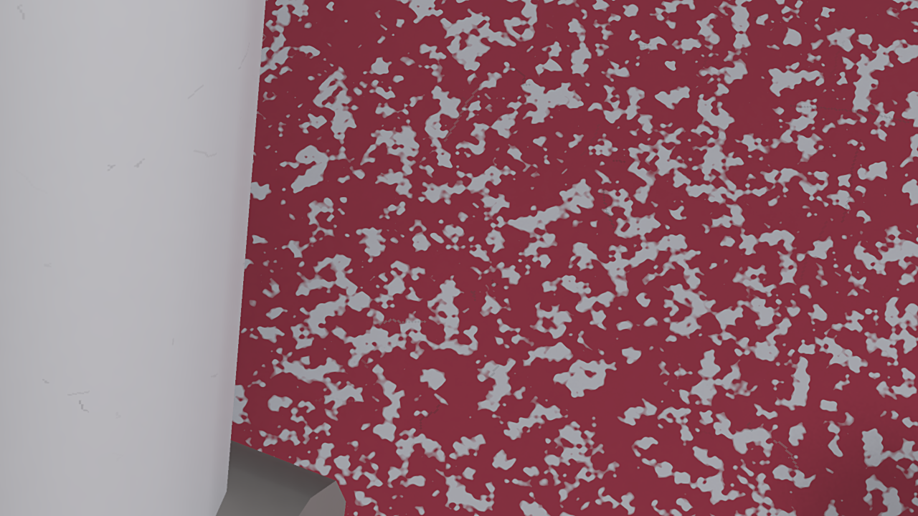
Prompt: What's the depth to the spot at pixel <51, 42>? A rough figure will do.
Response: 24 in

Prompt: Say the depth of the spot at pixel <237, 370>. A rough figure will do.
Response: 40 in

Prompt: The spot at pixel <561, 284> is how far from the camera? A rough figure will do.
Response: 41 in

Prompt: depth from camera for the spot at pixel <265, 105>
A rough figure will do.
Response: 42 in

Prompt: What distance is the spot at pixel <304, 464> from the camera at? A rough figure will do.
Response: 40 in

